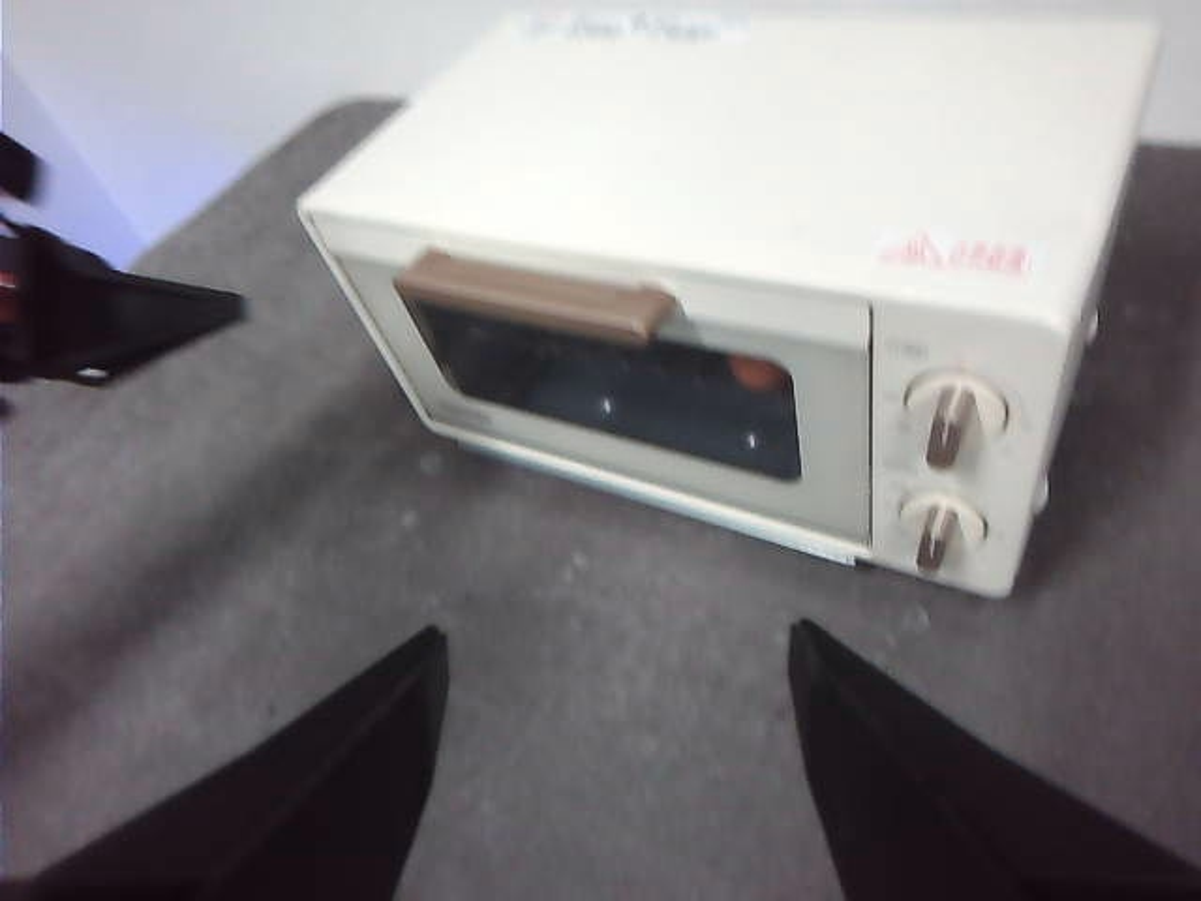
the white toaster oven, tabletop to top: 20 cm
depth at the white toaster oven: 31 cm
